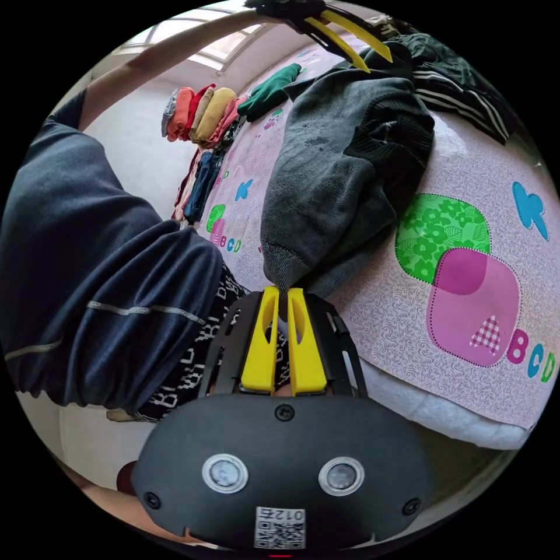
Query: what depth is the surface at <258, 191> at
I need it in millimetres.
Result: 439 mm.
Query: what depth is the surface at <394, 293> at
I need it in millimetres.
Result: 181 mm.
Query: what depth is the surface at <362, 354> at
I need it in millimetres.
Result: 194 mm.
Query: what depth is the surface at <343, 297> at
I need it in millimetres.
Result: 232 mm.
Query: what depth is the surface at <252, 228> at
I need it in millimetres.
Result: 420 mm.
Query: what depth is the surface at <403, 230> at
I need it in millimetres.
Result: 179 mm.
